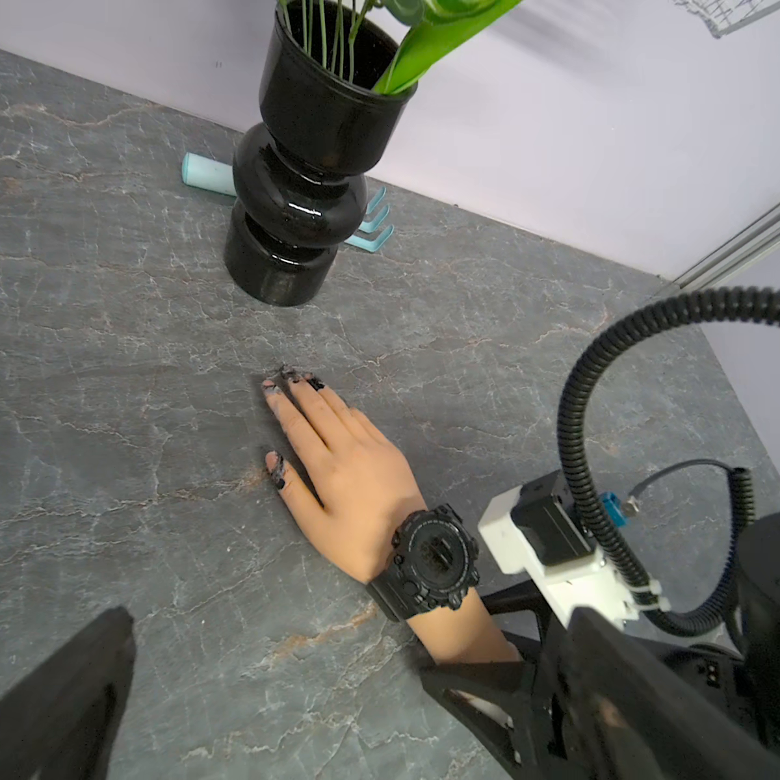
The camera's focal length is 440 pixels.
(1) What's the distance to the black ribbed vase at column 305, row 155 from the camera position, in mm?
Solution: Roughly 276 mm from the viewpoint.
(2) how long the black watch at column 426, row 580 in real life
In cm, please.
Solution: close to 6.8 cm
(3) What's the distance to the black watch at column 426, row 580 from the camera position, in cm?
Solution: 24.7 cm.
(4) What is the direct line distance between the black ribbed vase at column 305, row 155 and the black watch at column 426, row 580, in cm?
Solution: My estimate is 25.0 cm.
